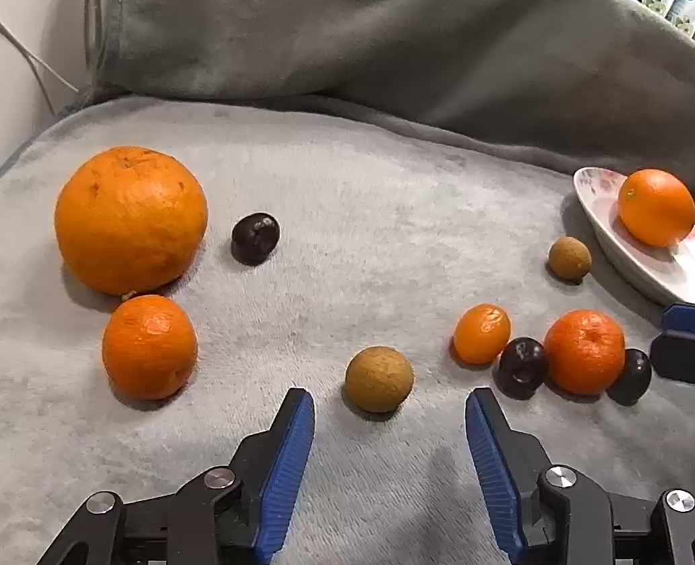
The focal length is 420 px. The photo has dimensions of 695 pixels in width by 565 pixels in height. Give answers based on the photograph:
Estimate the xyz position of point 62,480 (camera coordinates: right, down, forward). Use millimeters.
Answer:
(-100, 65, 105)

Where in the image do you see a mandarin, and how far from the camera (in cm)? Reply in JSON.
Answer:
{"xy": [147, 346], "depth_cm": 12.3}

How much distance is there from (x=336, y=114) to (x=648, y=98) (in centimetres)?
30.3

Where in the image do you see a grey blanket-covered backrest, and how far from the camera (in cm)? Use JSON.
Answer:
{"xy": [398, 11], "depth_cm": 25.8}

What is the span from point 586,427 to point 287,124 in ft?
0.922

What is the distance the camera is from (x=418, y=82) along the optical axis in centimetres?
31.9

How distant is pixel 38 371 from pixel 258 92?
0.862 ft

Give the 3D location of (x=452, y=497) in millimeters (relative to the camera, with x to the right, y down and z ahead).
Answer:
(36, 76, 129)

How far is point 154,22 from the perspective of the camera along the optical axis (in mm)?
249

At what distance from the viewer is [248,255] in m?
0.194

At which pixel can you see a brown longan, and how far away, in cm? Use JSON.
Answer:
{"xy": [379, 377], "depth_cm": 14.0}

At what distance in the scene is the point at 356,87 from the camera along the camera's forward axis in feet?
1.053

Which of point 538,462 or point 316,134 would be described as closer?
point 538,462

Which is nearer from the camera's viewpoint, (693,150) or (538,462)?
(538,462)

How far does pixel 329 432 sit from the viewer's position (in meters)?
0.142

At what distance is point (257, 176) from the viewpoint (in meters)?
0.246

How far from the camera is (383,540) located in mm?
115

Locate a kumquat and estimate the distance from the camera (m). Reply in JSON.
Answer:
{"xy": [482, 334], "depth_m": 0.168}

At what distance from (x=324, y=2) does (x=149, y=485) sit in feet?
1.031

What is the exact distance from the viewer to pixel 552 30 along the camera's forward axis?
268 mm

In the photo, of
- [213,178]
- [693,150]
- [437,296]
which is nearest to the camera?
[437,296]
